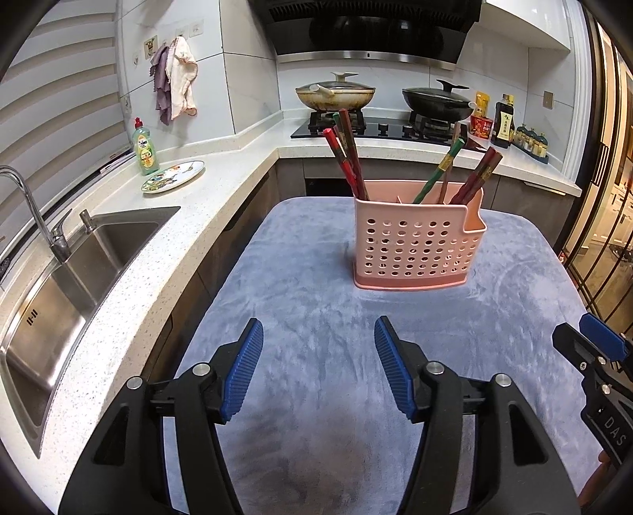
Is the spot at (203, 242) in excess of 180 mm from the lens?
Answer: Yes
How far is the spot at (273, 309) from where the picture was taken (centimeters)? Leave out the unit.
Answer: 33.6
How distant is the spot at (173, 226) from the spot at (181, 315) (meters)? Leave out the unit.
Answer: 0.169
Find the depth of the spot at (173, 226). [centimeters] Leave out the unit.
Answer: 39.7
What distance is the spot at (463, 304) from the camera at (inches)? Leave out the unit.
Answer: 12.1
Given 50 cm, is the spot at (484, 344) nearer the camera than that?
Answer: Yes
